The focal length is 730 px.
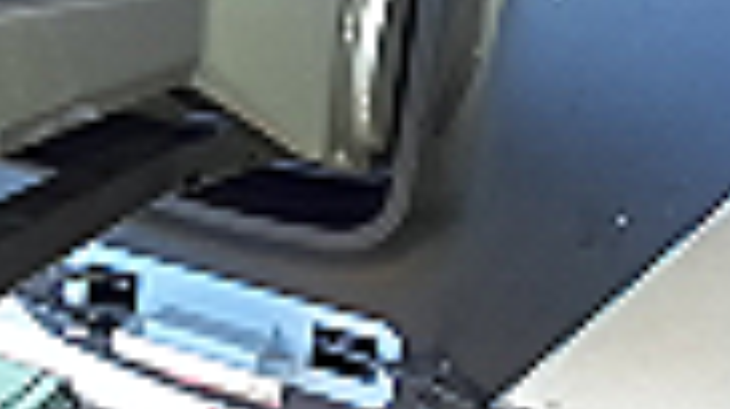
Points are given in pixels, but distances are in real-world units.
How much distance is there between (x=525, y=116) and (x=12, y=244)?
250mm

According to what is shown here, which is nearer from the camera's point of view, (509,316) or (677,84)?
(677,84)

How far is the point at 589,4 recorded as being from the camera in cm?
34.1

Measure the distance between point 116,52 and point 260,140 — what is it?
3.63 inches

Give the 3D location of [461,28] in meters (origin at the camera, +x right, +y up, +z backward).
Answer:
(0.047, 0.086, -0.347)

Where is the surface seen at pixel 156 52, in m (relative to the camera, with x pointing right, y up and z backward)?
(-0.059, 0.044, -0.205)

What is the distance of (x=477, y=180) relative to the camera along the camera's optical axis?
1.226ft

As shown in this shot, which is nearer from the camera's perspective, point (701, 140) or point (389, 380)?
point (701, 140)

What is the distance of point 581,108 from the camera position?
0.353 metres

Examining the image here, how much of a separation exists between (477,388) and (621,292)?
9.9 centimetres

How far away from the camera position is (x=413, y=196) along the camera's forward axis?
0.381 metres

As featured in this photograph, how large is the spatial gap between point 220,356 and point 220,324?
0.90 inches

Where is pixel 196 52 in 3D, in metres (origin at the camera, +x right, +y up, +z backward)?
(-0.052, 0.047, -0.223)

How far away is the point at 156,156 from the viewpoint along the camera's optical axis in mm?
236

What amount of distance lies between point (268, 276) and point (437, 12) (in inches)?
7.63

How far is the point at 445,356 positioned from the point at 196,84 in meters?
0.242

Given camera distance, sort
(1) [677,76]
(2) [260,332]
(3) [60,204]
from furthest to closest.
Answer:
(2) [260,332], (1) [677,76], (3) [60,204]

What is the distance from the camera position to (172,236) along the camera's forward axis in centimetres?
45.5

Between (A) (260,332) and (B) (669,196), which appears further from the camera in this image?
(A) (260,332)

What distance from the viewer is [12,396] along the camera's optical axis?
1.027 metres

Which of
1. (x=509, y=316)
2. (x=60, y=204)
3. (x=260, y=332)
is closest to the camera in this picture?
(x=60, y=204)

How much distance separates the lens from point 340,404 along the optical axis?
44.5cm

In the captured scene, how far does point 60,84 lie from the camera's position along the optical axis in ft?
0.567
